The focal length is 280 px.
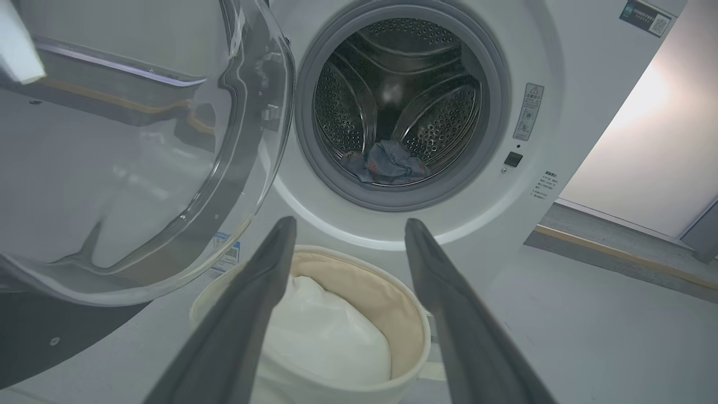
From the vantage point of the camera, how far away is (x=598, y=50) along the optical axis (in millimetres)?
338

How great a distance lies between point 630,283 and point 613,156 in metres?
0.541

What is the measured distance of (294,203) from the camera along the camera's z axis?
495mm

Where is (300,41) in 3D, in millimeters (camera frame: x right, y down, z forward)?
(-76, -202, 362)

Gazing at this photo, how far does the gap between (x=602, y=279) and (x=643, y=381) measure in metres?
0.440

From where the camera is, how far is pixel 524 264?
41.18 inches

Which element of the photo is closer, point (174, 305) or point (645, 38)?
point (645, 38)

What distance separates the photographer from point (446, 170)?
47.2 centimetres

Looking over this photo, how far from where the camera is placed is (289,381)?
1.057 feet

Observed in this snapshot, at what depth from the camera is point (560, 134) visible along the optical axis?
1.294 feet

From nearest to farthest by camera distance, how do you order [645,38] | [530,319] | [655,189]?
[645,38], [530,319], [655,189]

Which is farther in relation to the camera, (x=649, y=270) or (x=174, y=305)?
(x=649, y=270)

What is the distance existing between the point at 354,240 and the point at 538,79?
38.7 cm

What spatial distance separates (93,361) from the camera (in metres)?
0.423

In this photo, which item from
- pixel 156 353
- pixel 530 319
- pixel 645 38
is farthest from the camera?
pixel 530 319

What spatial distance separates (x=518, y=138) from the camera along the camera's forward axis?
1.370ft

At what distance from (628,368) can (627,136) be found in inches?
36.56

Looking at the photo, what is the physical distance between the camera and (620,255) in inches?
42.08

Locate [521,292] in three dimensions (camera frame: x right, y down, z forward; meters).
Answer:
(0.559, 0.338, 0.918)

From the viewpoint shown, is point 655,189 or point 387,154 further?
point 655,189

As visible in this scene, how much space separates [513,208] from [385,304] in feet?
0.934

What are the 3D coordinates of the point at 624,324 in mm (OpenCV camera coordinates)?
(879, 431, 853)

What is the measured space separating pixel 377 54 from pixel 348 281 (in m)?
0.513
